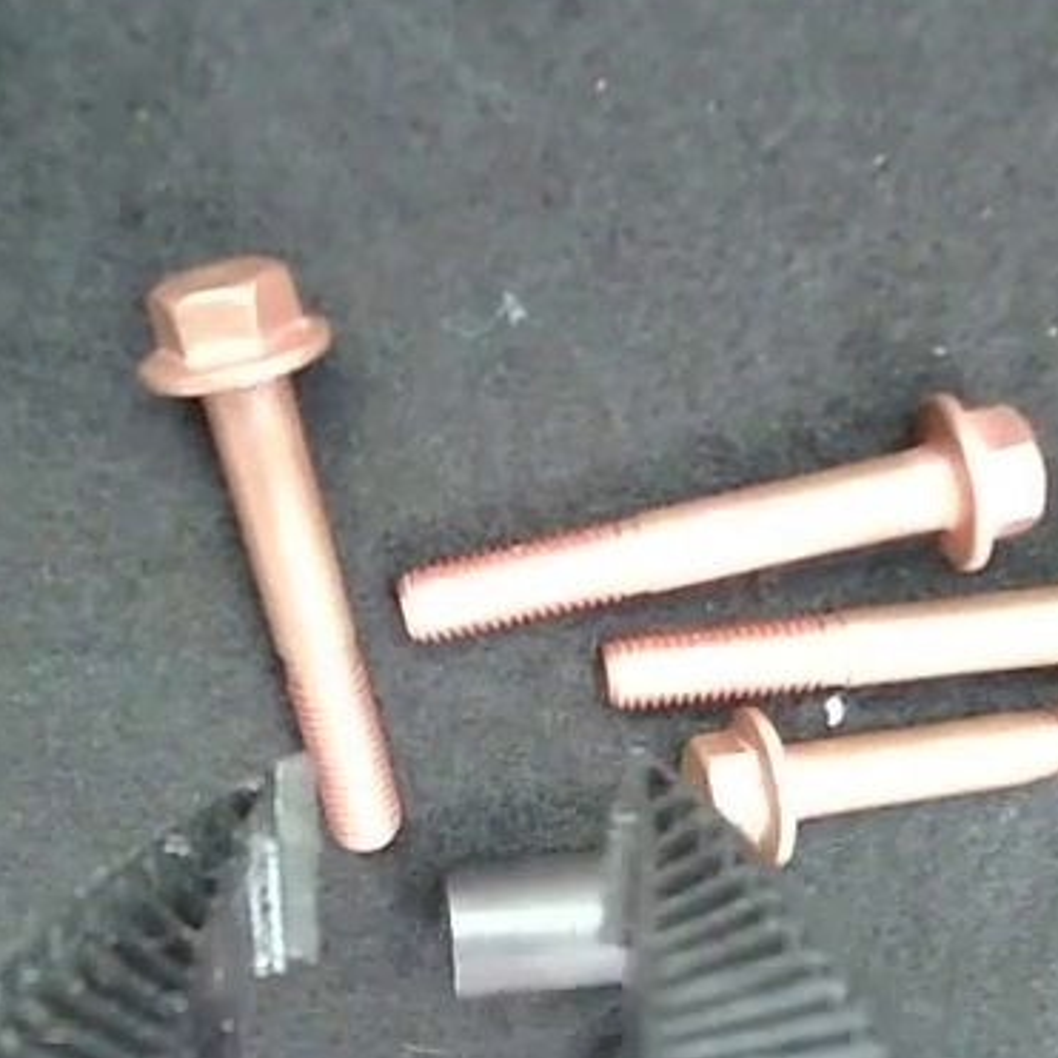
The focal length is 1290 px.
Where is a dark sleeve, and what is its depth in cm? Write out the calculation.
Location: (526, 925)
Edge pixels: (527, 854), (542, 990)
Size in the image = sqrt((542 - 527)^2 + (990 - 854)^2) = 137 px
True size ≈ 1.6 cm
Depth = focal length * true size / size in the image = 1290 * 1.6 / 137 = 15.1 cm
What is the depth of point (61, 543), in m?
0.14
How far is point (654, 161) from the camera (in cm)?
12.8
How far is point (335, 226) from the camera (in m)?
0.13
